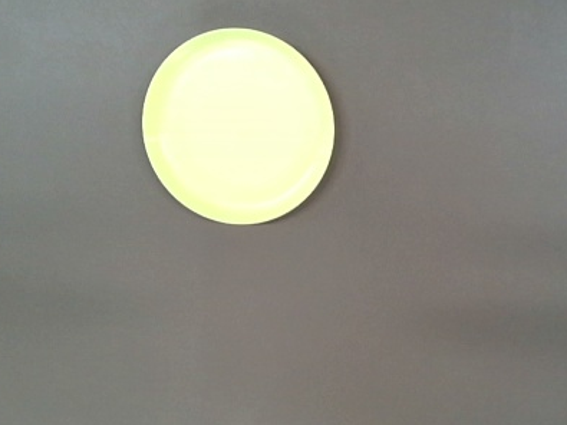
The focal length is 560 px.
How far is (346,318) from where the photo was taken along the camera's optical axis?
1.909 feet

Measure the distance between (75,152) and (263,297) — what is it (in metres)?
0.24

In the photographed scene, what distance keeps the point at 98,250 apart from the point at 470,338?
0.40 m

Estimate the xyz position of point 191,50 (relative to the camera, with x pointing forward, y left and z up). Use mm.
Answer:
(541, 85, 151)

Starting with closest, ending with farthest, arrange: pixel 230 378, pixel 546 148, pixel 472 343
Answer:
pixel 546 148 < pixel 472 343 < pixel 230 378

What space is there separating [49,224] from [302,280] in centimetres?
27.1

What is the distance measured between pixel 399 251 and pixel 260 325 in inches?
6.60

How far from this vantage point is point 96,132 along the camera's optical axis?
577 millimetres

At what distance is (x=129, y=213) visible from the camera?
588mm

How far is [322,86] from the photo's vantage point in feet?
1.74

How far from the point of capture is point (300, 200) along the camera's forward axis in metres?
0.55

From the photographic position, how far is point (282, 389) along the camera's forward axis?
0.60m

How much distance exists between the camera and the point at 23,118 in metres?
0.58

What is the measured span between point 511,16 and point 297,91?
0.21 metres

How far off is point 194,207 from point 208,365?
0.18 metres

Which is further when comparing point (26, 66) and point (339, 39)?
point (26, 66)

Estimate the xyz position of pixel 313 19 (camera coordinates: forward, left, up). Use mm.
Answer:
(534, -29, 181)

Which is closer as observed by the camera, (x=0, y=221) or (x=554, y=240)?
(x=554, y=240)

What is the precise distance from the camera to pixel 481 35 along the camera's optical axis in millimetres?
519

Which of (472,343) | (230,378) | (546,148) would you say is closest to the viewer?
(546,148)

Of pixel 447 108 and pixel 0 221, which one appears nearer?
pixel 447 108

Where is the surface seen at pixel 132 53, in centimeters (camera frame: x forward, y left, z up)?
(55.9, 14.5, 15.2)

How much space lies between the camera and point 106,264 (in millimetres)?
601
